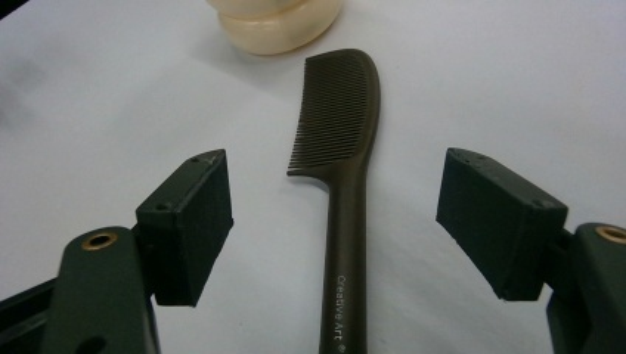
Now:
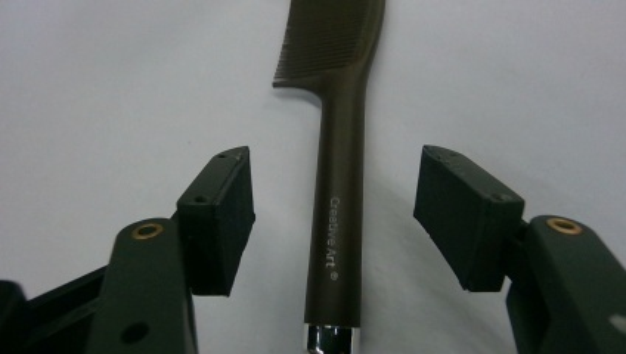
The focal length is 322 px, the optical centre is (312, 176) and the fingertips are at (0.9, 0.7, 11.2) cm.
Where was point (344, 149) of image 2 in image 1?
[349, 231]
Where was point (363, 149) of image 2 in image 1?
[366, 230]
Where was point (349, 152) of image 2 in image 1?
[353, 234]
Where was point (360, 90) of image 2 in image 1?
[361, 178]
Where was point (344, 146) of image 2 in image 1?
[349, 228]
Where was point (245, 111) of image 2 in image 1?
[263, 195]
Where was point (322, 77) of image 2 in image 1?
[330, 167]
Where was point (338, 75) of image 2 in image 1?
[343, 166]
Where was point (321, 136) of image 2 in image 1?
[328, 218]
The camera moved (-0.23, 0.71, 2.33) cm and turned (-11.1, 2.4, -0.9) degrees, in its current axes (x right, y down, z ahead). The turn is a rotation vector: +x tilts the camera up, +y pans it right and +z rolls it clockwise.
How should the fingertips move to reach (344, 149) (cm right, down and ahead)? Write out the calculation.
Same point in image 1: (349, 231)
Lens distortion: small
Corrected for the turn = (349, 231) rotated by (11.1, -2.4, 0.9) degrees = (335, 168)
Disparity in y = 168 - 149 = 19 px
Pixels from centre = 168 - 176 = -8 px
Depth = (focal length * move down - pixels from centre * move ahead) / disparity = (322 * 0.71 - (-8) * 2.33) / 19 = (228.62 - (-18.64)) / 19 = 247.26 / 19 = 13.0 cm
Right of the camera = (x - centre x) * depth / focal length = (344 - 312) * 13.0 / 322 = 1.3 cm
Down from the camera = (y - centre y) * depth / focal length = (149 - 176) * 13.0 / 322 = -1.1 cm
Offset = (right, down, depth) - fingertips = (1.3, -1.1, 13.0) - (0.9, 0.7, 11.2) = (0.4, -1.8, 1.8) cm
Between the fingers? no
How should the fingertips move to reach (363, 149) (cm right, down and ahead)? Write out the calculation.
Same point in image 1: (366, 230)
Lens distortion: small
Corrected for the turn = (366, 230) rotated by (11.1, -2.4, 0.9) degrees = (351, 168)
Disparity in y = 168 - 149 = 19 px
Pixels from centre = 168 - 176 = -8 px
Depth = (focal length * move down - pixels from centre * move ahead) / disparity = (322 * 0.71 - (-8) * 2.33) / 19 = (228.62 - (-18.64)) / 19 = 247.26 / 19 = 13.0 cm
Right of the camera = (x - centre x) * depth / focal length = (363 - 312) * 13.0 / 322 = 2.1 cm
Down from the camera = (y - centre y) * depth / focal length = (149 - 176) * 13.0 / 322 = -1.1 cm
Offset = (right, down, depth) - fingertips = (2.1, -1.1, 13.0) - (0.9, 0.7, 11.2) = (1.2, -1.8, 1.8) cm
Between the fingers? no
